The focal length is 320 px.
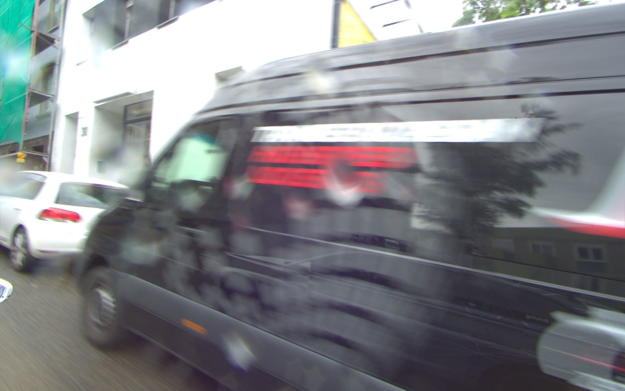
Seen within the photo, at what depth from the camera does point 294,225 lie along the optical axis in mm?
1881

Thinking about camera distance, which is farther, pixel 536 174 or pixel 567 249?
pixel 536 174

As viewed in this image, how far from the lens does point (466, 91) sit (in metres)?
1.38

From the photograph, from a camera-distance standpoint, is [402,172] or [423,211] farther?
[402,172]

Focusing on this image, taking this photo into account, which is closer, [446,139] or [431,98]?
[446,139]

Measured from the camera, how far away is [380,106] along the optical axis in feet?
5.72

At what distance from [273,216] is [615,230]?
1536mm

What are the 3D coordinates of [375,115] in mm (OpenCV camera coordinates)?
(341, -473, 1785)

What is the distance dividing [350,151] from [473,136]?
653 millimetres

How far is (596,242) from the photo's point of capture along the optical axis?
1186 millimetres

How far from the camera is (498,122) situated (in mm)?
1373

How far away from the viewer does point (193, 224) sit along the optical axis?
2.37 metres

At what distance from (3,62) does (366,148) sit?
17023 mm

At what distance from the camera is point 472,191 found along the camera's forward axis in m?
1.45

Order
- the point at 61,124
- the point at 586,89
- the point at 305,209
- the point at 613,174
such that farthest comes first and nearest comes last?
the point at 61,124, the point at 305,209, the point at 586,89, the point at 613,174

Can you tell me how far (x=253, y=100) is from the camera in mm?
2339

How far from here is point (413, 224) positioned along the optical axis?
4.79 feet

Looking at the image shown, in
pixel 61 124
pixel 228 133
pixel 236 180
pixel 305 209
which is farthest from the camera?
pixel 61 124

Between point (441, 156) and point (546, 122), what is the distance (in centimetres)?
43

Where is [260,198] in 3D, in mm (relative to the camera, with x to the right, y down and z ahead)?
(-340, -35, 2038)

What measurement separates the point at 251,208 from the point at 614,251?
1782mm

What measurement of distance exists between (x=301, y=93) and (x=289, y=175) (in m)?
0.52

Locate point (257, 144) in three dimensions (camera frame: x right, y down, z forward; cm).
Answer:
(-38, -39, 217)
